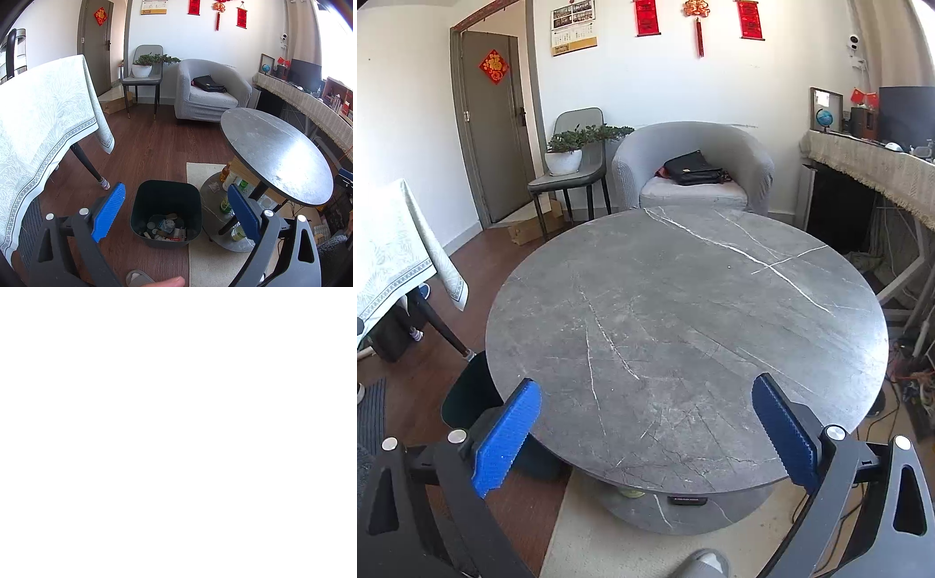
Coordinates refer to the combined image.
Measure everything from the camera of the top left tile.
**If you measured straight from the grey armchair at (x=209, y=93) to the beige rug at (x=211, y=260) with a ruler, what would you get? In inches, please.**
50.7 inches

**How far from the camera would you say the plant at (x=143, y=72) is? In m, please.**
1.251 meters

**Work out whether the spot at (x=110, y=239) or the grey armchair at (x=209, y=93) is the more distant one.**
The grey armchair at (x=209, y=93)

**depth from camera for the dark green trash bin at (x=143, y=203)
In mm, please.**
512 millimeters

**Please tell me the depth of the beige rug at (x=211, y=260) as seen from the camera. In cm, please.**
45.0 centimeters

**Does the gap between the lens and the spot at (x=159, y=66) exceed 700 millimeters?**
Yes

